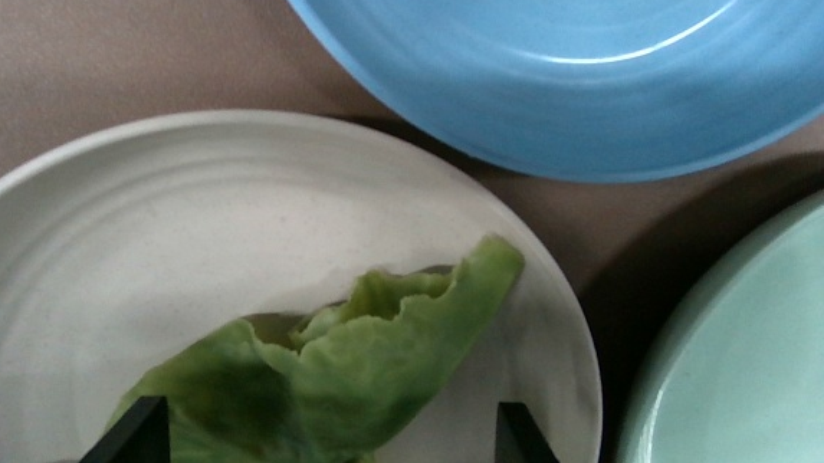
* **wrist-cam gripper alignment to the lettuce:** 1.2 cm left, then 1.4 cm up.
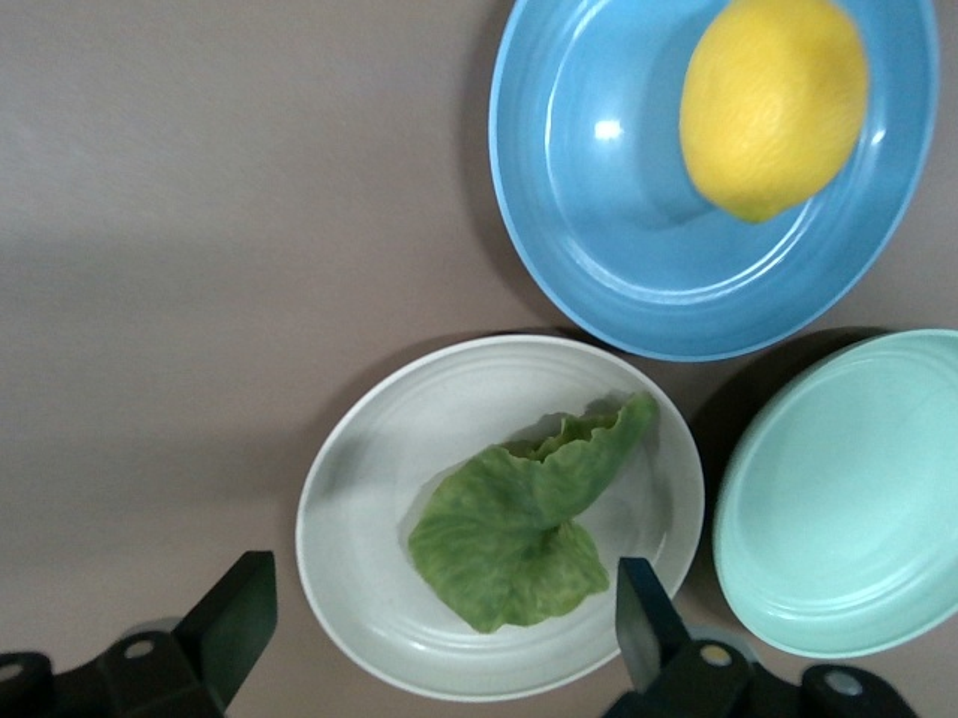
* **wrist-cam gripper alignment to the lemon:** 11.2 cm right, then 15.9 cm up.
